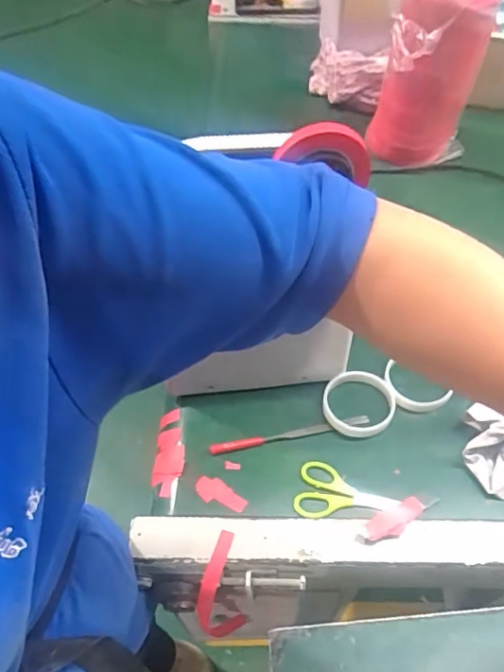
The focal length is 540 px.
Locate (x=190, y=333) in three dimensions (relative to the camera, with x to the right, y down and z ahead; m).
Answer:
(-0.030, 0.001, 0.277)

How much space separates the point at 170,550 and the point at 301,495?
0.482 ft

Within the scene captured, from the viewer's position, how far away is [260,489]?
56.2cm

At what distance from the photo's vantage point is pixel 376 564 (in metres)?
0.502

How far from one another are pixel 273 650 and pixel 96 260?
16.29 inches

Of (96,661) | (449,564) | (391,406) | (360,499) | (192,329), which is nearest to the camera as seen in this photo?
(192,329)

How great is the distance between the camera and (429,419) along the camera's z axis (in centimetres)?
61.1

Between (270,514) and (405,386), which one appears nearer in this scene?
(270,514)

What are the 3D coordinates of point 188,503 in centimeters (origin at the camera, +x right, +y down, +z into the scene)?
(-6.8, 18.3, 56.1)

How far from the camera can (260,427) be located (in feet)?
1.999

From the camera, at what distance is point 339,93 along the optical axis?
3.306ft

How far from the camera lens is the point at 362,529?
0.512 metres

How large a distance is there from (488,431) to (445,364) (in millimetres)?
352

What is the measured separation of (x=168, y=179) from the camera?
0.243m

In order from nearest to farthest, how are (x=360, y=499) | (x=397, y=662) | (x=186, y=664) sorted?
(x=397, y=662)
(x=360, y=499)
(x=186, y=664)

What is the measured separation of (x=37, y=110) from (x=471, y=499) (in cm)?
52.3

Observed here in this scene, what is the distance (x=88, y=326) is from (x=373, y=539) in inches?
15.04

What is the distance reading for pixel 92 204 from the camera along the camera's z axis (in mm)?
221

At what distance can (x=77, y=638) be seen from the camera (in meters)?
0.380

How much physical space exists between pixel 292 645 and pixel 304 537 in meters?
0.104

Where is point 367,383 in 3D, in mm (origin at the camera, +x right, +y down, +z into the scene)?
(141, 62, 640)

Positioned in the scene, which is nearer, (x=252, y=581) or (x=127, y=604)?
(x=127, y=604)

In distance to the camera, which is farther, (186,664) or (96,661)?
(186,664)
